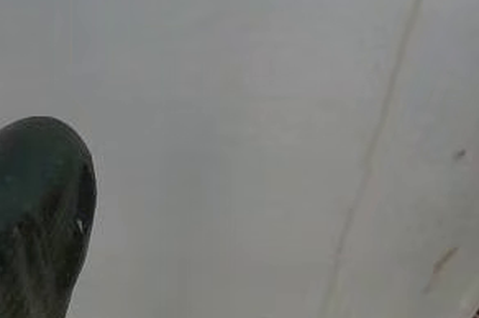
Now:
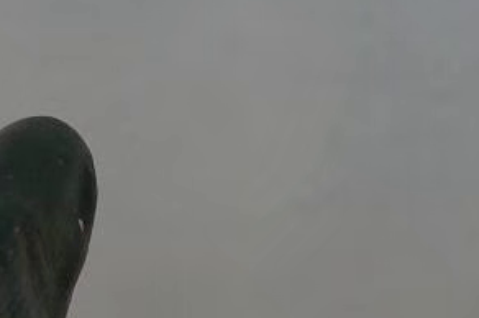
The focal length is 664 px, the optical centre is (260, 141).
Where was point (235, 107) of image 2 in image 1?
out of view
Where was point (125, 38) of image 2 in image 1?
out of view
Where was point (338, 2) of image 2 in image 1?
out of view
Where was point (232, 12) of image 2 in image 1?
out of view
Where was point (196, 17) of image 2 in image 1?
out of view
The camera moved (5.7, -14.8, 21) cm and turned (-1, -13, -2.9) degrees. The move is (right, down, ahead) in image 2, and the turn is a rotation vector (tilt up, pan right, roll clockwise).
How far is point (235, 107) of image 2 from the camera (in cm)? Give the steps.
In image 1: out of view, so can't triangulate
Depth by eye ≈ 32.8 cm
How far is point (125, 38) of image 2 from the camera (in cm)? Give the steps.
In image 1: out of view, so can't triangulate
Depth by eye ≈ 30.0 cm
